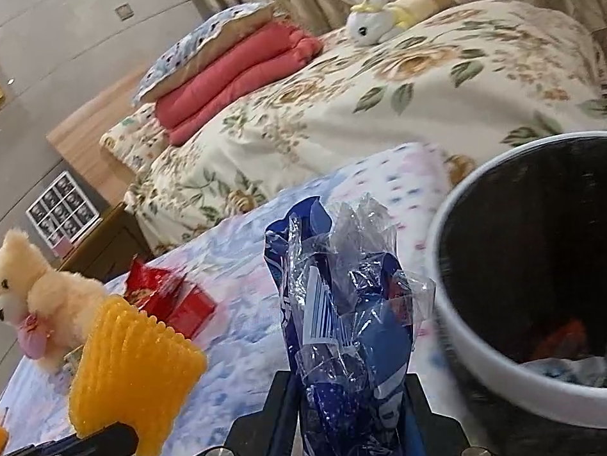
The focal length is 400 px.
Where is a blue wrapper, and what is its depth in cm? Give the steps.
Position in the image: (350, 305)
Edge pixels: (288, 352), (416, 326)
Size in the image = √((416 − 288)² + (352 − 326)²) = 131 px
Real size ≈ 3.8 cm
Distance = focal length × real size ÷ size in the image = 400 × 3.8 ÷ 131 = 11.6 cm
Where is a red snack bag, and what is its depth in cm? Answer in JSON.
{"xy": [150, 288], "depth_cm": 32.8}
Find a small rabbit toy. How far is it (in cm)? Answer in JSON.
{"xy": [374, 22], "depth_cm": 89.8}
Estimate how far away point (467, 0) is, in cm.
126.3
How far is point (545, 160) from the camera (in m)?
0.244
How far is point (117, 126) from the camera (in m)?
1.352
